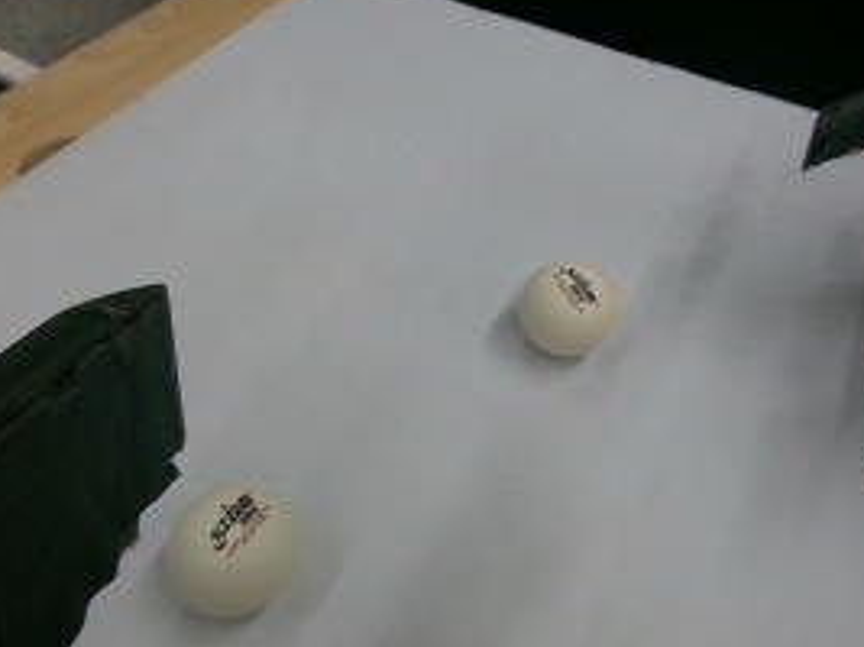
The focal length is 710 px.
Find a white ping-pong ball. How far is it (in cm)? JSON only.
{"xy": [234, 538], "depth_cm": 20.7}
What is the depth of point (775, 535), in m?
0.259
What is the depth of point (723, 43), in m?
0.781
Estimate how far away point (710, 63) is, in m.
0.800
